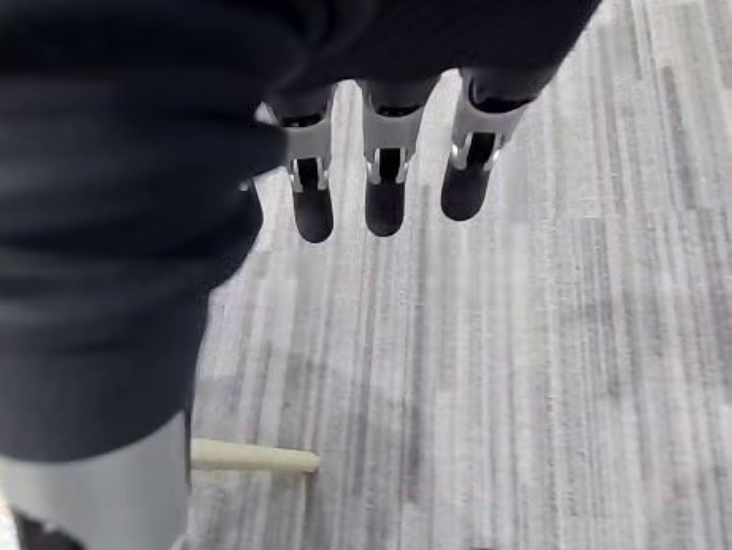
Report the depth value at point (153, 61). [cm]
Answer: Looks like 4.9cm.
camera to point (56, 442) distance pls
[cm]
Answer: Around 6.1cm.
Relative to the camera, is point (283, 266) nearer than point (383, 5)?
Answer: no
